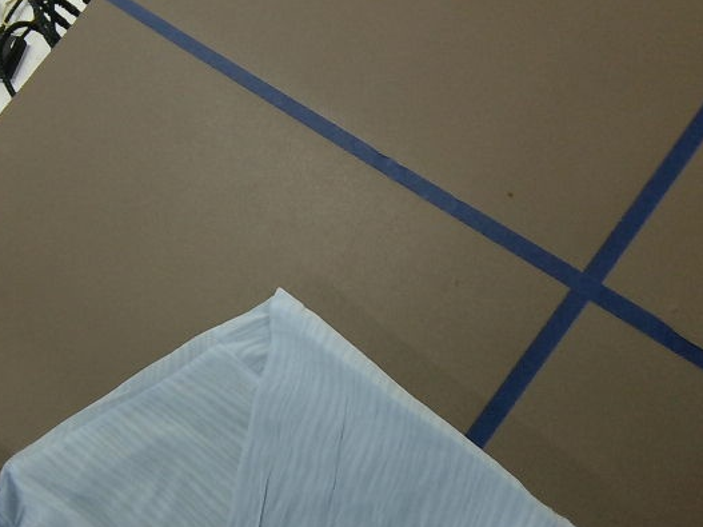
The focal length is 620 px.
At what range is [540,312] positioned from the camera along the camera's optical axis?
308 millimetres

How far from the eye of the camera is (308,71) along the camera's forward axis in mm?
391

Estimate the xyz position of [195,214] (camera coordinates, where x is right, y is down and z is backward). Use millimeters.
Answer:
(-97, -31, -379)

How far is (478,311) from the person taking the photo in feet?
1.04

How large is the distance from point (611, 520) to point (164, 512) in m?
0.22

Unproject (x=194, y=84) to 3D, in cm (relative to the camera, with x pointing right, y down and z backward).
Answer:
(-10.6, -12.0, -41.2)

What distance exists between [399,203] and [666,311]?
14.2 cm

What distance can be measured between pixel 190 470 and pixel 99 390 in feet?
0.26

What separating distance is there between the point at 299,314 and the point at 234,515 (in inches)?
4.26

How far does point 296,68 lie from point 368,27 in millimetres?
52

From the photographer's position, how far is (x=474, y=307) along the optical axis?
0.32 m

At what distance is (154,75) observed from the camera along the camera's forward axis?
0.42 meters

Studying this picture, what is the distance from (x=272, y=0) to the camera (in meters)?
0.42

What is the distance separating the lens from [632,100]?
0.33 meters

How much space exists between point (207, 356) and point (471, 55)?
0.23 m

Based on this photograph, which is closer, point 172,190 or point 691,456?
point 691,456

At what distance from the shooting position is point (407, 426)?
0.29m

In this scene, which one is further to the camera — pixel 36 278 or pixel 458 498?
pixel 36 278

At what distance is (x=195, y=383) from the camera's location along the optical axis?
34.0 centimetres

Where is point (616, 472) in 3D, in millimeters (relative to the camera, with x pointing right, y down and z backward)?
(118, 93, -278)

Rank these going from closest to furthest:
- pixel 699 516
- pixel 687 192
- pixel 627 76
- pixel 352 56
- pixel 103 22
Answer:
pixel 699 516
pixel 687 192
pixel 627 76
pixel 352 56
pixel 103 22

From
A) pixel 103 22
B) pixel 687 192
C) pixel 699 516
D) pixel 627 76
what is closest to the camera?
pixel 699 516

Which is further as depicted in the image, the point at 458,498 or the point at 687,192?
the point at 687,192
